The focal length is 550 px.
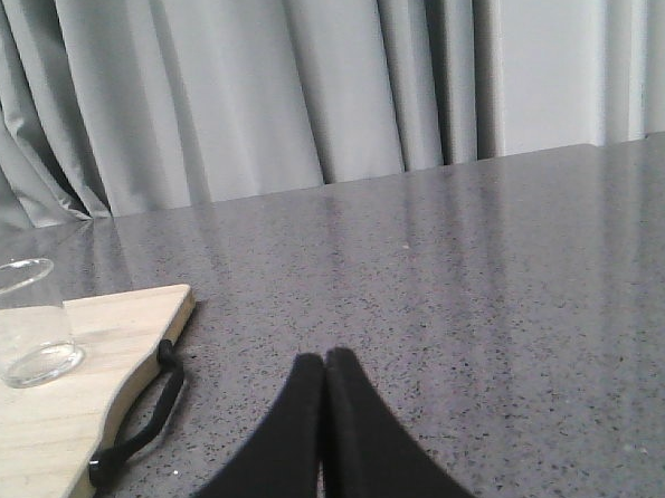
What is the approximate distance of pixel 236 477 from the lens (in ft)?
0.23

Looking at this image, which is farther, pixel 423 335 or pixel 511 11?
pixel 511 11

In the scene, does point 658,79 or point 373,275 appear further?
point 658,79

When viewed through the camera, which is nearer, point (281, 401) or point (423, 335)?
point (281, 401)

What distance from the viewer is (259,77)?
68.1 cm

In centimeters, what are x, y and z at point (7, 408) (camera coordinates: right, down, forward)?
(-17.5, 8.6, 29.8)

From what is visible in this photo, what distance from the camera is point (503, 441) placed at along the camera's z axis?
240 millimetres

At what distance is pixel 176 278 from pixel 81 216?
32.6 centimetres

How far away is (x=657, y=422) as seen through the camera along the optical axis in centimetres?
23.7

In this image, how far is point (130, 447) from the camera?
0.854 ft

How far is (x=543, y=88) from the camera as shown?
69.8cm

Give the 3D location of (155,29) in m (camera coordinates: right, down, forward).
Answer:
(-0.223, -0.277, 0.692)

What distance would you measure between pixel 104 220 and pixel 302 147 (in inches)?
11.15

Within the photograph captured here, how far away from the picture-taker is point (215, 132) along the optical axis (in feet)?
2.39

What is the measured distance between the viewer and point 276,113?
2.295 feet

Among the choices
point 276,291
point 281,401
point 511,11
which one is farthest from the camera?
point 511,11

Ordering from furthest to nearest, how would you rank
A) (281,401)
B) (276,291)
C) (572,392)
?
(276,291) → (572,392) → (281,401)

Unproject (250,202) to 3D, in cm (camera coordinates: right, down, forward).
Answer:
(-10.5, -6.0, 70.5)

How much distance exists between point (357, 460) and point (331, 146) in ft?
2.23

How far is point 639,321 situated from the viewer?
31.1 centimetres

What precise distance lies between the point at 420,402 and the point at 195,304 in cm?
22.1

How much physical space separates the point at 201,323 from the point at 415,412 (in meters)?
0.19

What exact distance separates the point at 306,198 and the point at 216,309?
0.30 meters
